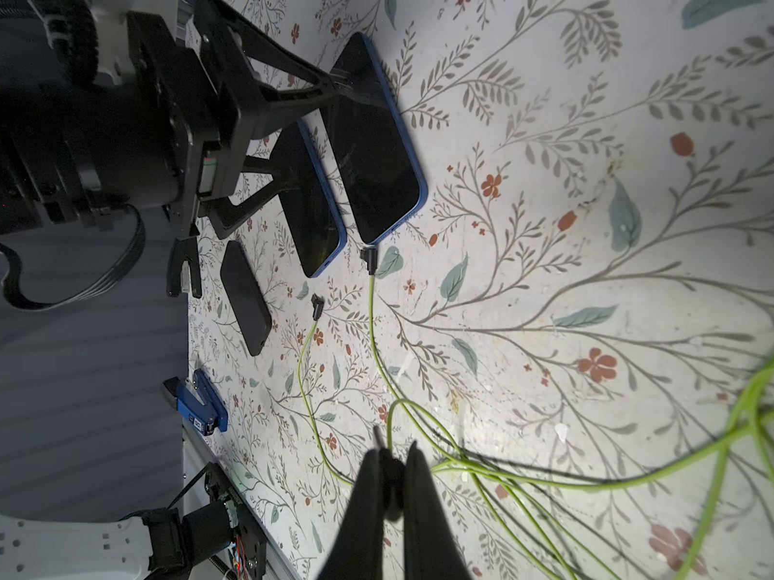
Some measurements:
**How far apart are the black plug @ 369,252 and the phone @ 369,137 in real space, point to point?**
82 mm.

